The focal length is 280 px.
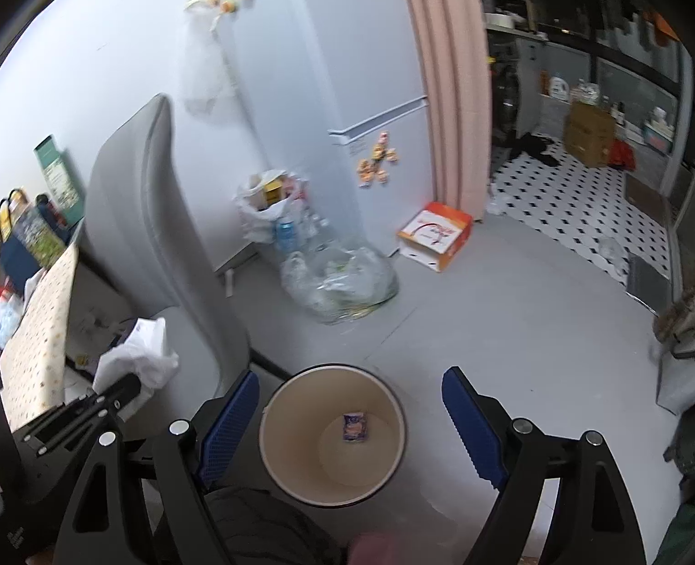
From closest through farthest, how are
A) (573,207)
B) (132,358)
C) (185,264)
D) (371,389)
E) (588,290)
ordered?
(132,358)
(185,264)
(371,389)
(588,290)
(573,207)

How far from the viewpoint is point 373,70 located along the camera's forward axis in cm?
63.8

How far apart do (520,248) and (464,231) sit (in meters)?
0.28

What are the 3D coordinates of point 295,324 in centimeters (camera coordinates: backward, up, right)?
(-103.8, -15.9, -19.5)

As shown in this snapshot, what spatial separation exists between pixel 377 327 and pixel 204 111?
1.07 metres

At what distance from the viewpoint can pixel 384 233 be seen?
103.5 cm

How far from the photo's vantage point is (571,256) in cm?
93.7

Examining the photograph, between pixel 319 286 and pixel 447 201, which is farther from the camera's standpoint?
pixel 447 201

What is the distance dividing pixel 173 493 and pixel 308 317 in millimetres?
1018

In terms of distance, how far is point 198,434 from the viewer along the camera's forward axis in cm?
6.7

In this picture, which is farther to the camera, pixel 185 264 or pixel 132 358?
pixel 185 264

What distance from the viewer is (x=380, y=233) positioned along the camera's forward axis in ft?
3.33

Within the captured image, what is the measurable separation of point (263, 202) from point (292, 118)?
383 millimetres

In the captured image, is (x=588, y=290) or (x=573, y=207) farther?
(x=573, y=207)

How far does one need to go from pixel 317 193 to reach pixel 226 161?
1.438 feet

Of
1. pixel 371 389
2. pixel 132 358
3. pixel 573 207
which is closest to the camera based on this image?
pixel 132 358

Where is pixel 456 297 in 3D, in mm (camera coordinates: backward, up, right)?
(-958, -52, 396)

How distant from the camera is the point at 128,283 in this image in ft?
1.81

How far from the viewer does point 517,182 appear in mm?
1337

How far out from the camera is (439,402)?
2.432 feet

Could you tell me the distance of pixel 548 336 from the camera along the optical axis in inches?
30.20

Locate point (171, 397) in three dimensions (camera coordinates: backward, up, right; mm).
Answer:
(-450, -229, -361)

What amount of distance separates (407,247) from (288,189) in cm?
52.6
